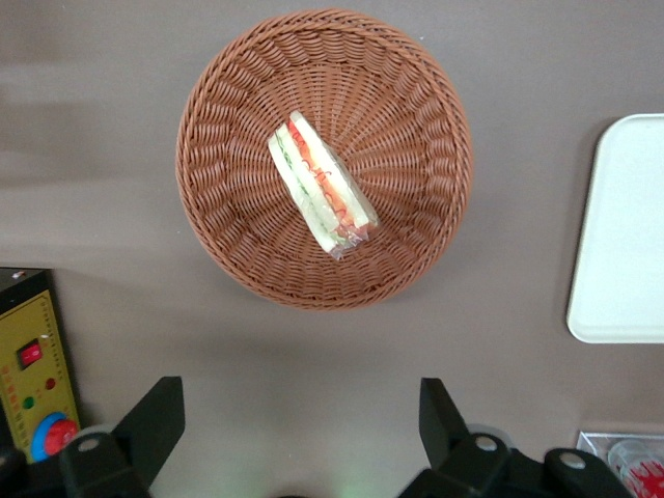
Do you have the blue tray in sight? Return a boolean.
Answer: false
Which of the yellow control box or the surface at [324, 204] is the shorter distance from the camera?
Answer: surface at [324, 204]
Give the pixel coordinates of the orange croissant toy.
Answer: not found
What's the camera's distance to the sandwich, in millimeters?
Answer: 355
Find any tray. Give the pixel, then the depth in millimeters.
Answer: [628, 229], 453mm
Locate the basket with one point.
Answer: [415, 93]
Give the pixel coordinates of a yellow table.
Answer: not in frame
